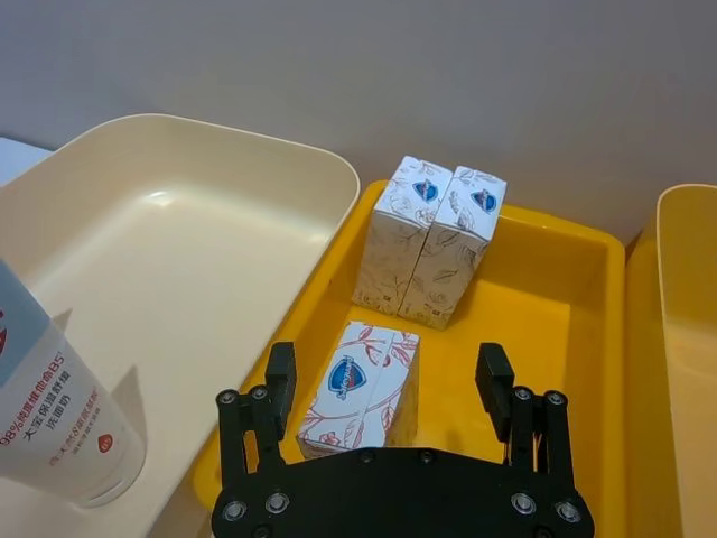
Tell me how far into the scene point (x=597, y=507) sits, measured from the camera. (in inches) 7.5 inches
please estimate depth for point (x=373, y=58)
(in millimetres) 282 millimetres
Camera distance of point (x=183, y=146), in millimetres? 393 millimetres
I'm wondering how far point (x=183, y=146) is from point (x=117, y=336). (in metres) 0.176 metres
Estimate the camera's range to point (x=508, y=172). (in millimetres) 301 millimetres
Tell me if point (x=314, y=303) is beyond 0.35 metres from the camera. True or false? false
